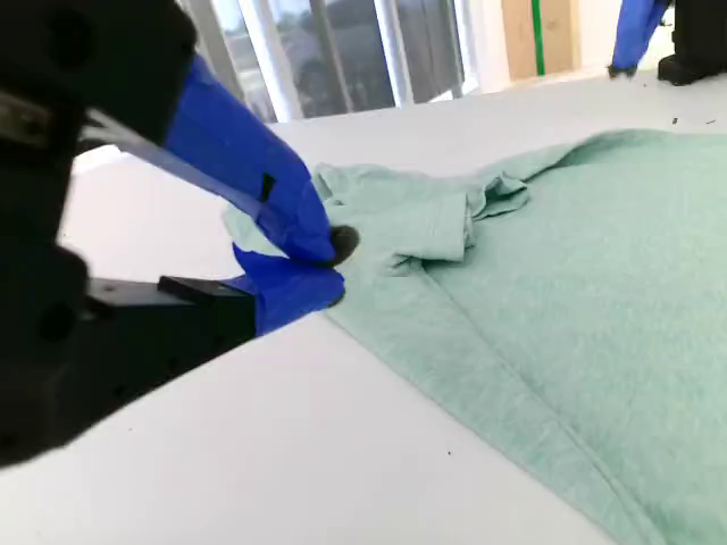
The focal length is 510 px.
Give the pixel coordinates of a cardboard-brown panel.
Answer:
(544, 34)

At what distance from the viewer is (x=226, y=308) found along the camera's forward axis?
9.5cm

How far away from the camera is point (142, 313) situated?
0.079m
